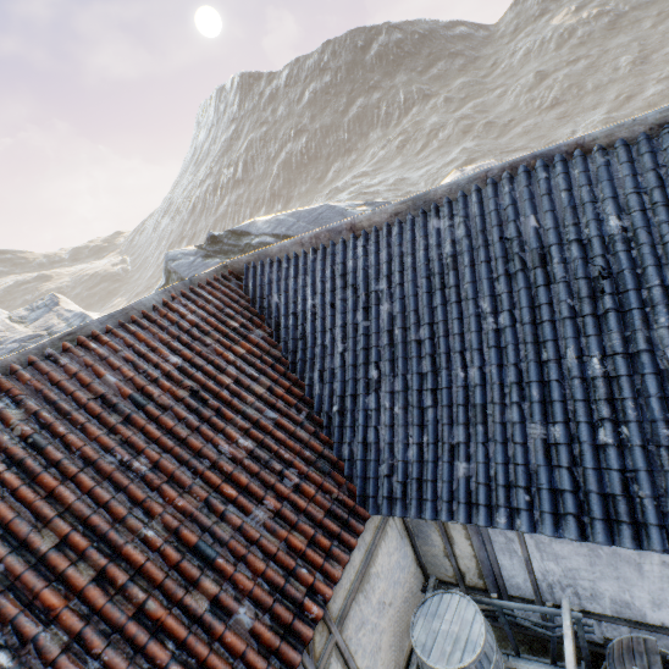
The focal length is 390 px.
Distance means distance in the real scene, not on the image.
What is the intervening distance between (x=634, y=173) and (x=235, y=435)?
5139 millimetres

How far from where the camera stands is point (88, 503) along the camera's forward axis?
3783 millimetres

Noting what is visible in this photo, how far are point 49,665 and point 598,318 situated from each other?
17.4 feet

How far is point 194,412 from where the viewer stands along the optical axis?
4.85 m

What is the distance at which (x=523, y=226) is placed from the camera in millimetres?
4290

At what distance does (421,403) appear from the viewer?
4572 millimetres

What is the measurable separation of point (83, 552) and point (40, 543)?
1.10ft

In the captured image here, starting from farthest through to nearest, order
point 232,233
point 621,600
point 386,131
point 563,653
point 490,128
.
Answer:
point 386,131 → point 490,128 → point 232,233 → point 563,653 → point 621,600

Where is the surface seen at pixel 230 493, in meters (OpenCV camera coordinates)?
(-1.09, 1.67, 4.23)

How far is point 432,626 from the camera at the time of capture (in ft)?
16.2

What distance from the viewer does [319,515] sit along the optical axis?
14.3 ft

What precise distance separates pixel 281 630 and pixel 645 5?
91764 millimetres

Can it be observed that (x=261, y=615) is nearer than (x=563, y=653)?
Yes

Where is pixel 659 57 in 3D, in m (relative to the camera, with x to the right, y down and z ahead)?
(40.63, -34.59, 45.96)

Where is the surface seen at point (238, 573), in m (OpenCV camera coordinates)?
(-0.87, 2.18, 3.72)

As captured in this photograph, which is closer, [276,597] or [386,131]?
[276,597]

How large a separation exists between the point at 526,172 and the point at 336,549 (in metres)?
4.65

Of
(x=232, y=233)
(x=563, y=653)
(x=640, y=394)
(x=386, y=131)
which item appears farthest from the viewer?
(x=386, y=131)

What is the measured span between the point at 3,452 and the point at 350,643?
3.98 m

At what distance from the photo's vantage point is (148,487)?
4062 mm

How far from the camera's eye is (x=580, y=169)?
4.02 meters

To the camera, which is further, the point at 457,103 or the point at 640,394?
the point at 457,103

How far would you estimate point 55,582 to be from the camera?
10.8 ft
